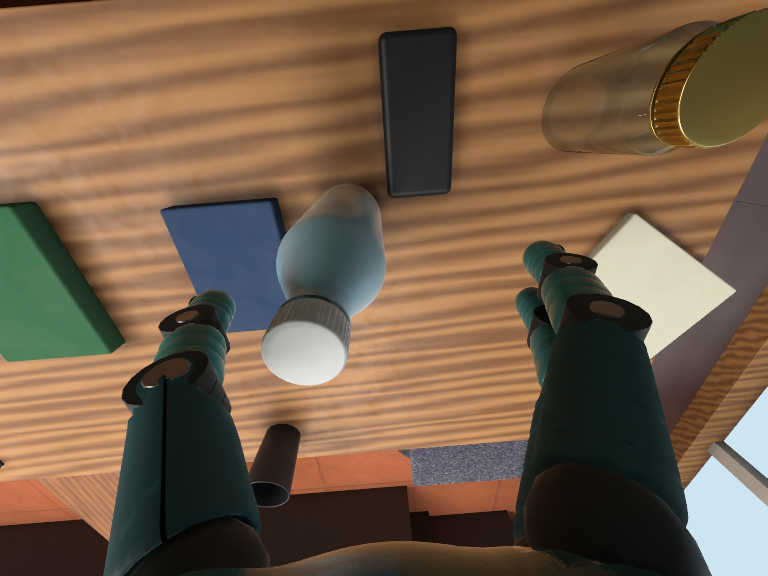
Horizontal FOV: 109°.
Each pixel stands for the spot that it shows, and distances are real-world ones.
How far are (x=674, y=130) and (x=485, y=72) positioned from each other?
0.501 ft

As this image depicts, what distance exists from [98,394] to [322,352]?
51.4cm

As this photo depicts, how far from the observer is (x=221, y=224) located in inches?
10.79

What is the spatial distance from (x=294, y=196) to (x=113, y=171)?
17.3cm

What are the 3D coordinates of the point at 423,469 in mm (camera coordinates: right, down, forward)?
(130, 596, 906)

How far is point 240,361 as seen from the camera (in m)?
0.384

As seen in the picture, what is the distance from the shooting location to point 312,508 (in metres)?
1.811

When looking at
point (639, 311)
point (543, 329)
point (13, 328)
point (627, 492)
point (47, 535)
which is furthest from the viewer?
point (47, 535)

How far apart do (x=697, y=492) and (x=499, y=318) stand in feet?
4.381

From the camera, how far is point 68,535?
186.2 centimetres

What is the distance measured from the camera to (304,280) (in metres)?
0.127

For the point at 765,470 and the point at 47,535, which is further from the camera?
the point at 47,535

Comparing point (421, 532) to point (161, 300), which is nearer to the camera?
point (161, 300)

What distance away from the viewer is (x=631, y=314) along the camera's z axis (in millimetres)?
67

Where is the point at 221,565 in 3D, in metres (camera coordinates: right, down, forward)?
(-0.024, 0.040, 0.040)

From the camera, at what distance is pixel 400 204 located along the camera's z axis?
11.54 inches

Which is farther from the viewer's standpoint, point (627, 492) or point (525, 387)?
point (525, 387)

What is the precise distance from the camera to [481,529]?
2007 mm

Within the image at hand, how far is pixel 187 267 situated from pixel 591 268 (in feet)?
1.130

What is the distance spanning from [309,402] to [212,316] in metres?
0.368

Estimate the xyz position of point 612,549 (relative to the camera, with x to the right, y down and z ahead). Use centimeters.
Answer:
(2.5, 2.9, 3.1)

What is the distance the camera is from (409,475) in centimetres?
183.9

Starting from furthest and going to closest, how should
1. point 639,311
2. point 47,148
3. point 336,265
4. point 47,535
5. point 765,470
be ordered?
point 47,535 > point 765,470 > point 47,148 > point 336,265 > point 639,311
